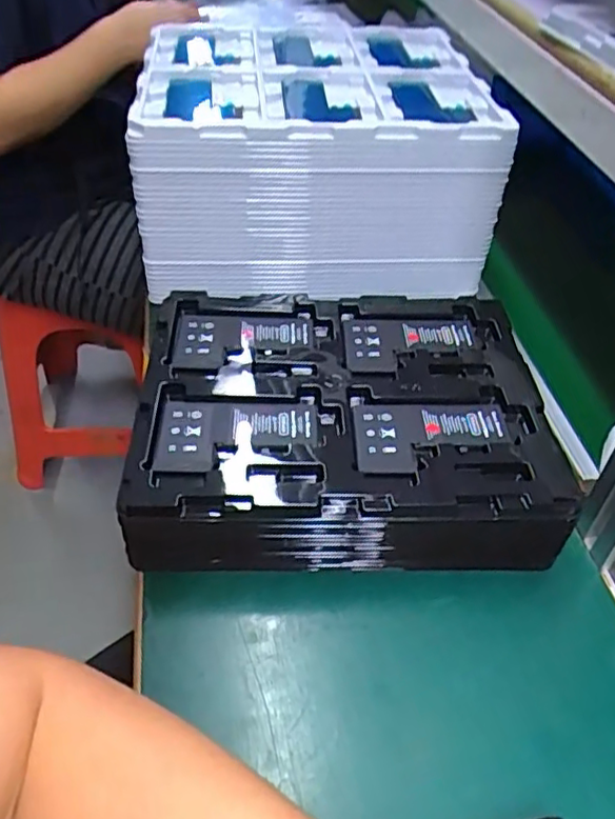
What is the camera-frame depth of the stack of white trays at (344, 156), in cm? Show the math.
Opposite edges: (125, 140), (518, 140)
Physical span across the line of sight ≈ 40.4 cm
Span in pixels = 518 - 125 = 393 px
Focal length ≈ 660 px
Depth = focal length * physical span / span in pixels = 660 * 40.4 / 393 = 67.8 cm
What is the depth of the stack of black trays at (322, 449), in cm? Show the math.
Opposite edges: (117, 498), (582, 492)
Physical span across the line of sight ≈ 34.1 cm
Span in pixels = sqrt((582 - 117)^2 + (498 - 492)^2) = 465 px
Depth = focal length * physical span / span in pixels = 660 * 34.1 / 465 = 48.4 cm
